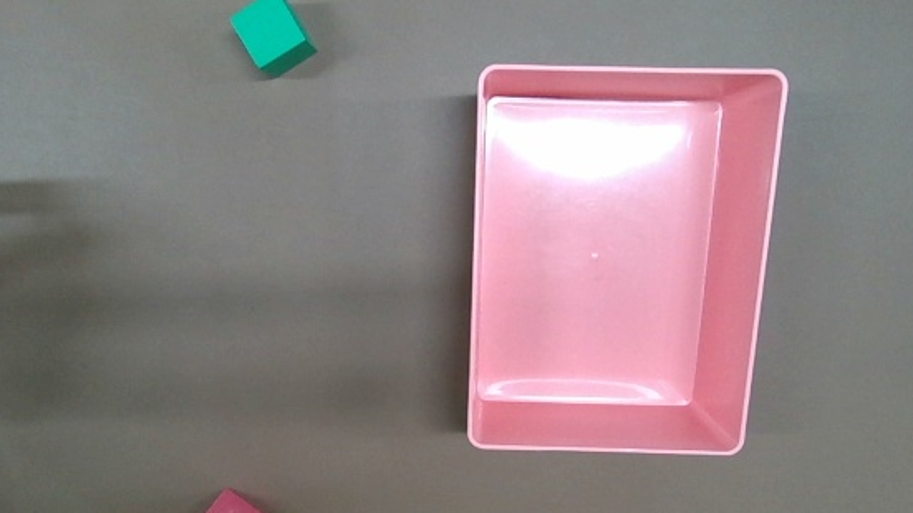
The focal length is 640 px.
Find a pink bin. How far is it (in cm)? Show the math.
Position in the image: (625, 181)
Endpoints: (475, 254), (765, 263)
Apparent span = sqrt((765 - 475)^2 + (263 - 254)^2) = 290 px
True span ≈ 25.5 cm
Depth = focal length * true span / apparent span = 640 * 25.5 / 290 = 56.3 cm
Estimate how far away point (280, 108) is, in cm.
60.7
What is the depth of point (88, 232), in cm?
63.8
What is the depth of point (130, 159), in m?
0.62
